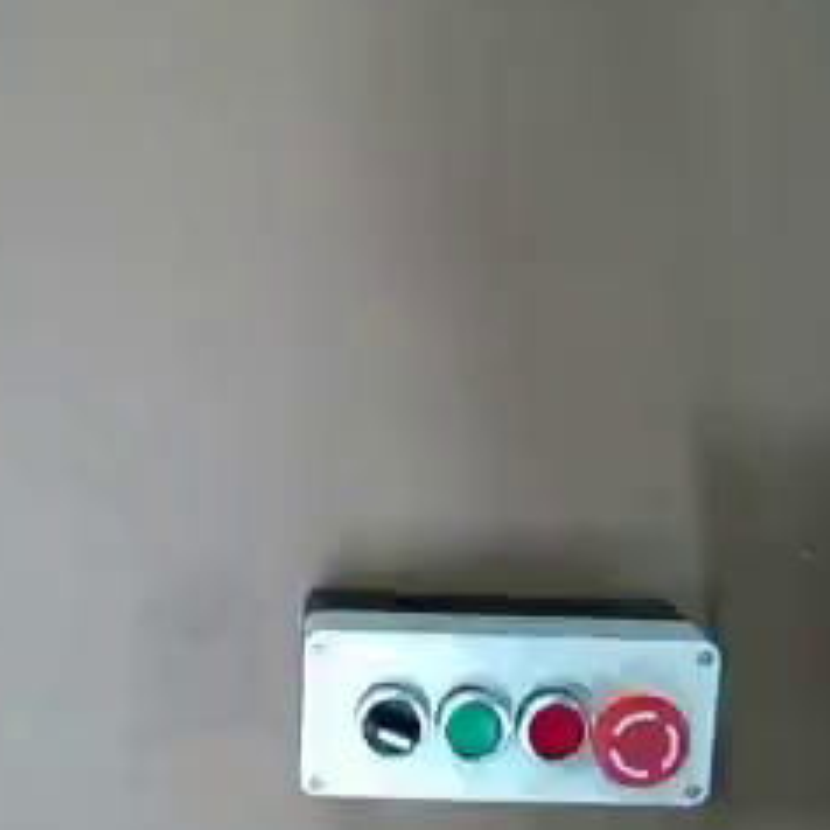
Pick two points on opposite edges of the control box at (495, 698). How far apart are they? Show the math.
Real size: about 17.2 cm
Edges: (297, 693), (718, 705)
Apparent size = sqrt((718 - 297)^2 + (705 - 693)^2) = 421 px
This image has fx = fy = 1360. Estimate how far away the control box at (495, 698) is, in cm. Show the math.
Distance from the camera = focal length * real size / apparent size = 1360 * 17.2 / 421 = 55.6 cm
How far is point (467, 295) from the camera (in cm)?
59.8
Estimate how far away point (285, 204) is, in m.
0.591
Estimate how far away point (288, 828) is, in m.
0.635
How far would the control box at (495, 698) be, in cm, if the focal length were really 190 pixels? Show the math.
Distance from the camera = focal length * real size / apparent size = 190 * 17.2 / 421 = 7.8 cm
